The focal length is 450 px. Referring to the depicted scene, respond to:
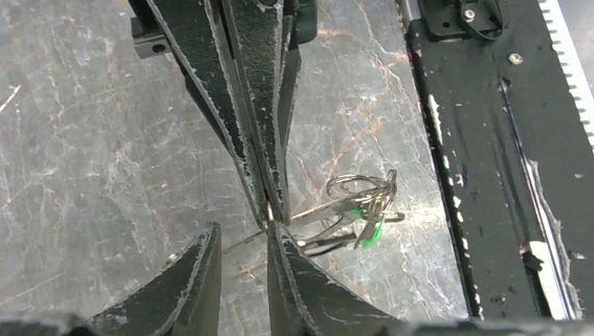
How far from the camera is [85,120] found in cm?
40.1

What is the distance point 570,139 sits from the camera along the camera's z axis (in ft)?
1.258

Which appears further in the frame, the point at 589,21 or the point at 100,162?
the point at 589,21

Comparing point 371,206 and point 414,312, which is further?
point 371,206

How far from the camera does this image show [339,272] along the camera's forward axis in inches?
13.93

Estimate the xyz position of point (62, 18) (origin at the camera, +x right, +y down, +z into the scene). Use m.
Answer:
(-0.239, -0.153, 0.440)

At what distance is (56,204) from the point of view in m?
0.374

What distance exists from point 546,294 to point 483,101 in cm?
15.9

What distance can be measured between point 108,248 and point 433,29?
33.7cm

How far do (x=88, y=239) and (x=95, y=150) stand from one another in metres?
0.081

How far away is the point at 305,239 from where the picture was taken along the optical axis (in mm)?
363

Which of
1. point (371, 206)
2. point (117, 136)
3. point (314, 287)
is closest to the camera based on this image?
point (314, 287)

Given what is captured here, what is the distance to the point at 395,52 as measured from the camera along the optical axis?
0.418 m

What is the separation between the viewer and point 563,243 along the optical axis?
35.7 cm

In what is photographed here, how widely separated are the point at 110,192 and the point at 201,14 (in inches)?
11.22

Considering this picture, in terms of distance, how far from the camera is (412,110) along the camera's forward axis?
0.398 m

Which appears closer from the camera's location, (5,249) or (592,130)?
(5,249)

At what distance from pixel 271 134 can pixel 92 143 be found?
11.81 inches

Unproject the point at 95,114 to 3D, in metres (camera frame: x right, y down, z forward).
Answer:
(-0.186, -0.050, 0.402)

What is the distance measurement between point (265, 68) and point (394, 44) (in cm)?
30.4

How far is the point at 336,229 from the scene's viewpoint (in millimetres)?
365

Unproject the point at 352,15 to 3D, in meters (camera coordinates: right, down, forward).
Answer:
(0.050, -0.142, 0.432)

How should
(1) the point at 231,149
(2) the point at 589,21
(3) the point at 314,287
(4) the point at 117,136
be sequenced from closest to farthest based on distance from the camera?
(3) the point at 314,287, (1) the point at 231,149, (4) the point at 117,136, (2) the point at 589,21
